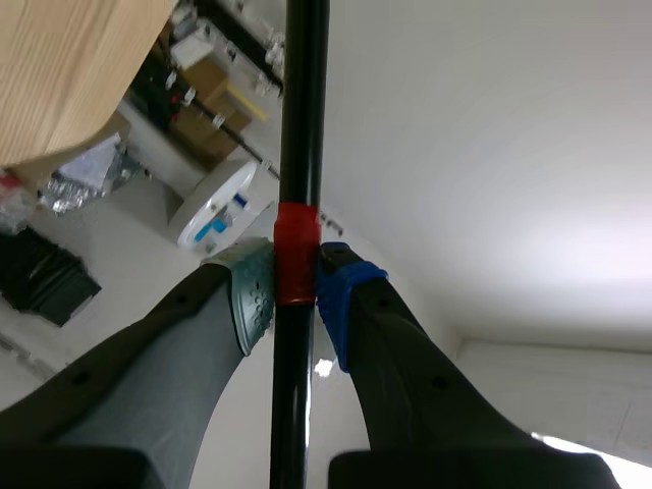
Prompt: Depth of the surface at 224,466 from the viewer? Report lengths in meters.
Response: Around 2.21 m.

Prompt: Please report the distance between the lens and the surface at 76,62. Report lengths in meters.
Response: Around 0.31 m.

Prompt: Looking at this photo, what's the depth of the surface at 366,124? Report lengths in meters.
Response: Around 1.75 m.

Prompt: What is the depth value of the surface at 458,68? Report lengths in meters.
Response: Around 1.30 m.

